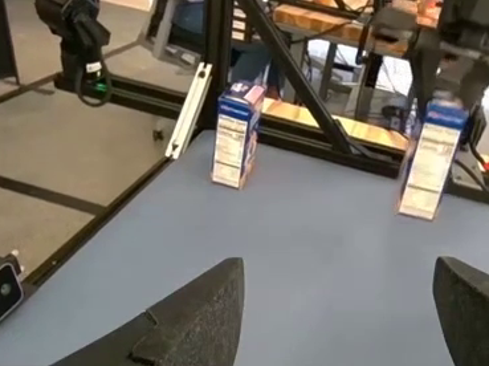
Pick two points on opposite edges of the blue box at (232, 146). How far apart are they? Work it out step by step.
True span ≈ 12.9 cm
Edge pixels: (226, 185), (244, 83)
Apparent span = √((244 - 226)² + (185 - 83)²) = 104 px
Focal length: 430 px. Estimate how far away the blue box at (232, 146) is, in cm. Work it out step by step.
Distance = focal length · true span / apparent span = 430 · 12.9 / 104 = 53.3 cm
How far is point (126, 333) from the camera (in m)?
0.068
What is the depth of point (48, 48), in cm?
267.5
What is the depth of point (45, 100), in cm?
219.0
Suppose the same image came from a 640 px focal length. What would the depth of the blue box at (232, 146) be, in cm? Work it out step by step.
Distance = focal length · true span / apparent span = 640 · 12.9 / 104 = 79.4 cm
